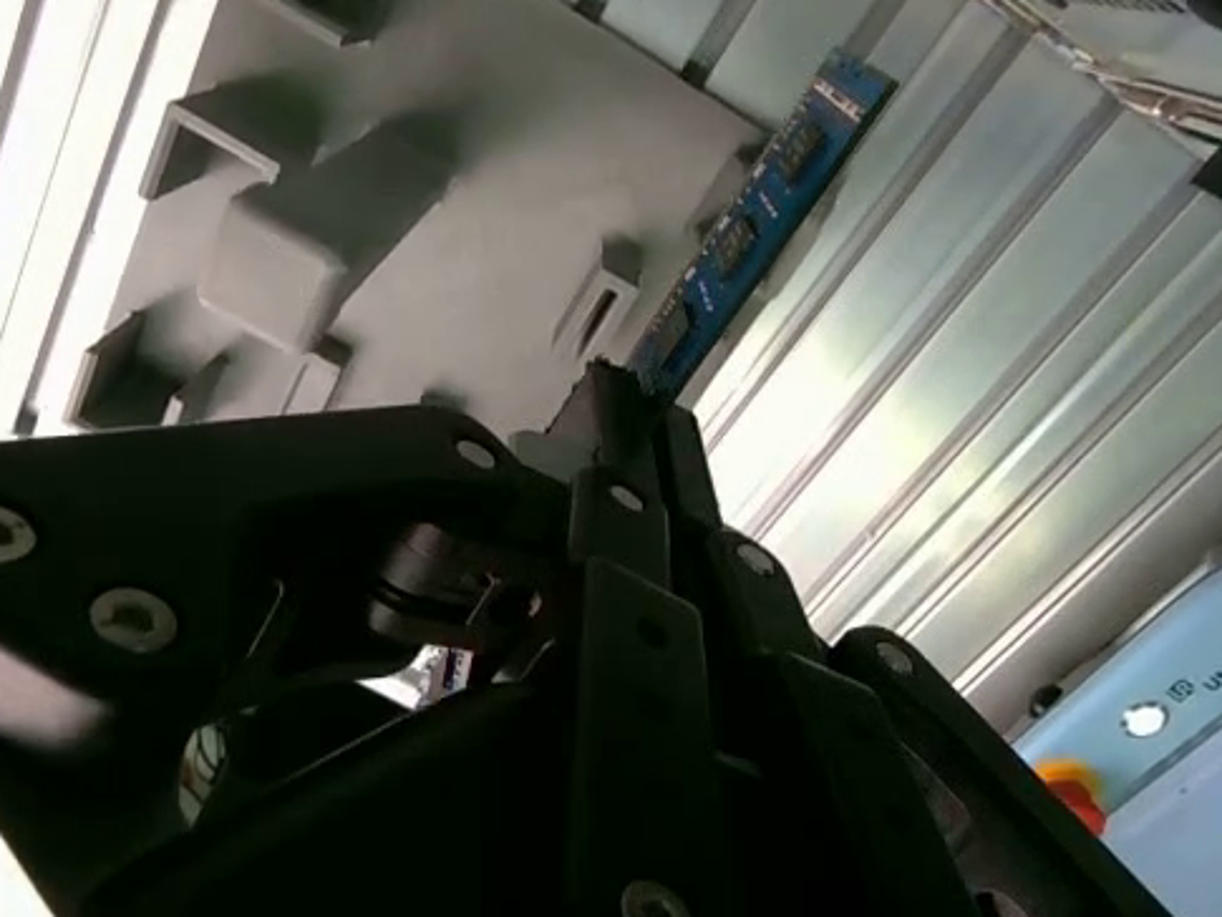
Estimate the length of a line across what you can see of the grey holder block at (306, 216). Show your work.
Actual size ~ 2.9 cm
Edge pixels: (268, 185), (370, 270)
Apparent size = sqrt((370 - 268)**2 + (270 - 185)**2) = 133 px
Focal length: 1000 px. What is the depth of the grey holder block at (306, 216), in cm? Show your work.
Distance = focal length * actual size / apparent size = 1000 * 2.9 / 133 = 21.8 cm
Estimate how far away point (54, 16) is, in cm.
33.0
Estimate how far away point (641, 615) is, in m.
0.10
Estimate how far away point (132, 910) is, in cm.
5.9
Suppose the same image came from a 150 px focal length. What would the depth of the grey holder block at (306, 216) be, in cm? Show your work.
Distance = focal length * actual size / apparent size = 150 * 2.9 / 133 = 3.3 cm
